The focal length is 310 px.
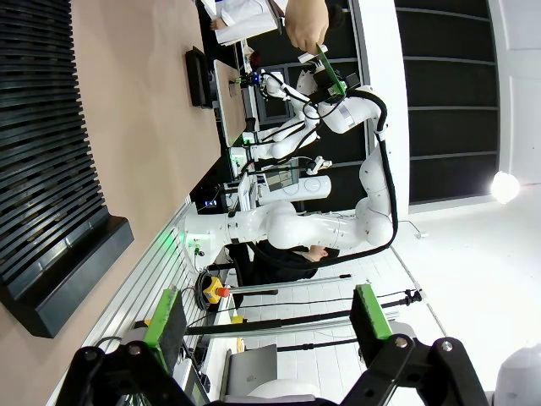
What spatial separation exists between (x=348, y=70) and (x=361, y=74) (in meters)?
0.217

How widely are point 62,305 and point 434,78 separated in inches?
221.66

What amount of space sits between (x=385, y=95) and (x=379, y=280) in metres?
2.849

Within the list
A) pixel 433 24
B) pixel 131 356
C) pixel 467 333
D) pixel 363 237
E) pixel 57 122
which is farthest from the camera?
pixel 433 24

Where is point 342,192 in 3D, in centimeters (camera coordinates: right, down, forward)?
(129.2, -27.0, 533.7)

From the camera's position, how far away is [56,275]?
0.685 ft

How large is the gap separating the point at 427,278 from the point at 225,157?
3076mm

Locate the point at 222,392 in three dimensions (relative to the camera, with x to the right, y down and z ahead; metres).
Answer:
(-0.171, 0.669, 0.959)

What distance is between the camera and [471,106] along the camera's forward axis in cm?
453.1

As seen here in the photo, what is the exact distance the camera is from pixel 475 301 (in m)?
2.936

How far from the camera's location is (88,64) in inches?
12.72

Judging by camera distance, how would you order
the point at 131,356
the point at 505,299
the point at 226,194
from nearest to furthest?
the point at 131,356, the point at 226,194, the point at 505,299

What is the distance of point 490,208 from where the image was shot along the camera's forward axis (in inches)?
192.52

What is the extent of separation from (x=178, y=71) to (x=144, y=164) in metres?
0.355

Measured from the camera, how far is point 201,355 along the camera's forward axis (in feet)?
2.931

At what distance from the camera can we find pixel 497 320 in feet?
8.451

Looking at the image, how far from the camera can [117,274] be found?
1.192ft

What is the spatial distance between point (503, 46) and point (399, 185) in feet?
11.399

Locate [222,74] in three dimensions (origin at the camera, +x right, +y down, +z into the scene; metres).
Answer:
(-0.329, -0.928, 1.976)

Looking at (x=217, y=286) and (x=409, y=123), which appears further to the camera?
(x=409, y=123)

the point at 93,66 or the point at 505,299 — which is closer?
the point at 93,66

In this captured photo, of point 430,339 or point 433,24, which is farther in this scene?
point 433,24

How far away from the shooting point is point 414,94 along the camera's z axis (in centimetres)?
452.8
